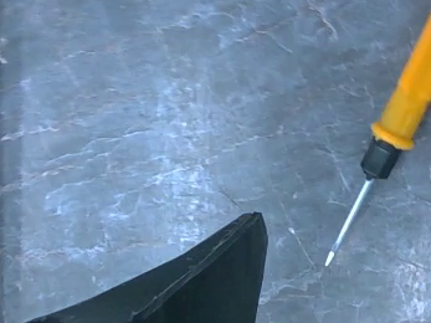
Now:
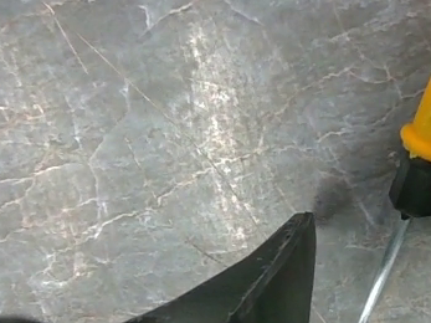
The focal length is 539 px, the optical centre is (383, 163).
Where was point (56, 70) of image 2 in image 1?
[154, 68]
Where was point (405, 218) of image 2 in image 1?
[368, 183]
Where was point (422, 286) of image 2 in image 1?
[375, 233]
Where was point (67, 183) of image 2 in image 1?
[144, 144]
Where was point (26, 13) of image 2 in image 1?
[143, 31]
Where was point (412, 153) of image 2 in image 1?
[377, 137]
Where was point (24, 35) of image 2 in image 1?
[138, 44]
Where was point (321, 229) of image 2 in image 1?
[313, 188]
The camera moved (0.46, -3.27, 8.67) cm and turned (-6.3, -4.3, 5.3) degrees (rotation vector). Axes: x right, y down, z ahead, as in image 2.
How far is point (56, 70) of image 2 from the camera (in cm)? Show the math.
Same point in image 1: (154, 68)
Lens distortion: small
Corrected for the turn = (154, 68) rotated by (6.3, 4.3, -5.3) degrees = (185, 29)
Parallax in x = 185 − 56 = 129 px
Pixels from centre = 185 − 383 = -198 px
Depth = (focal length × move right − pixels from centre × move ahead) / parallax = (539 × 0.46 − (-198) × 8.67) / 129 = (247.94 − (-1716.66)) / 129 = 1964.6 / 129 = 15.2 cm
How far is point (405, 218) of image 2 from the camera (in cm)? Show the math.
Same point in image 1: (368, 183)
Lens distortion: small
Corrected for the turn = (368, 183) rotated by (6.3, 4.3, -5.3) degrees = (408, 123)
Parallax in y = 123 − 218 = -95 px
Pixels from centre = 123 − 163 = -40 px
Depth = (focal length × move down − pixels from centre × move ahead) / parallax = (539 × (-3.27) − (-40) × 8.67) / (-95) = (-1762.53 − (-346.8)) / (-95) = -1415.73 / (-95) = 14.9 cm
